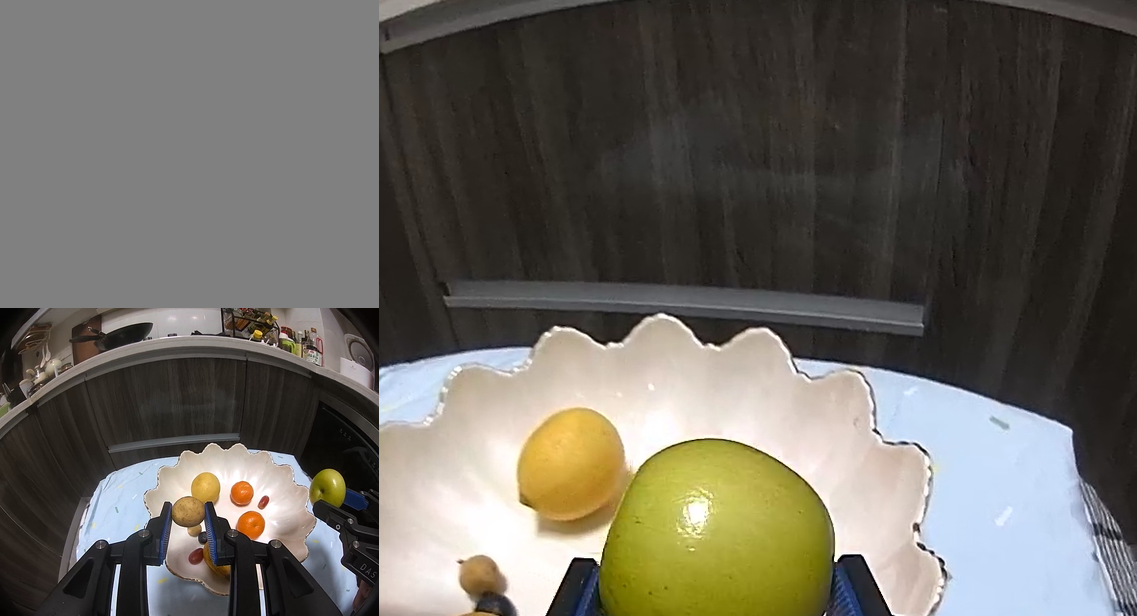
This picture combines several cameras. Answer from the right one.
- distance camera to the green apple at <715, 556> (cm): 9.0
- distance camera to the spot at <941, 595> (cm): 18.3
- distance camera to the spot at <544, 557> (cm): 27.2
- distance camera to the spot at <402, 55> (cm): 53.4
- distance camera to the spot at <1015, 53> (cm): 45.0
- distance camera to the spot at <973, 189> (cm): 52.2
